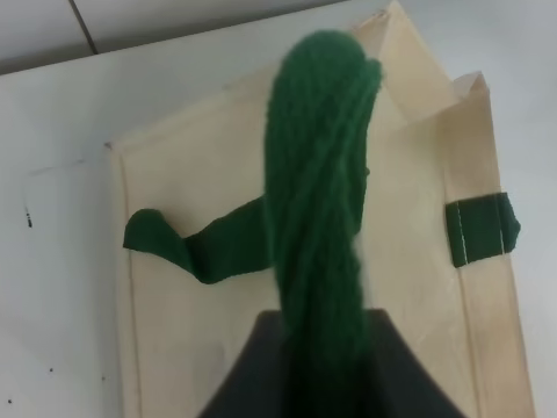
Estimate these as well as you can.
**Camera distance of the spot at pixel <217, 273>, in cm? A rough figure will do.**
44 cm

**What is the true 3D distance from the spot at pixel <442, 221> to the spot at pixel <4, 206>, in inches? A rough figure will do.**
12 in

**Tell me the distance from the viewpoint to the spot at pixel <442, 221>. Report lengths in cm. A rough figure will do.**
47 cm

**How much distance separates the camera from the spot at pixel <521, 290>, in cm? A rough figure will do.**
49 cm

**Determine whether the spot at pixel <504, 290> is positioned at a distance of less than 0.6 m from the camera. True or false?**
true

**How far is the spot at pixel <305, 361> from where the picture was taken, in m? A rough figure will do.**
0.10 m

